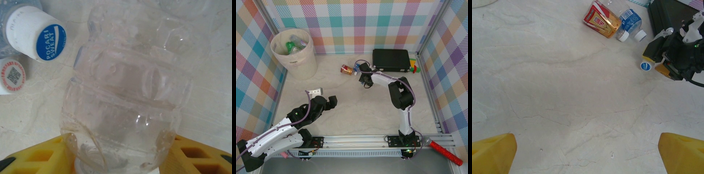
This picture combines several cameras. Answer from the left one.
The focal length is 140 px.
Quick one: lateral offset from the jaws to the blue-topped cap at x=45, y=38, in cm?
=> Left by 4.4 centimetres.
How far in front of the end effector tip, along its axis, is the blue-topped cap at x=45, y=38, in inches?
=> 0.9 inches.
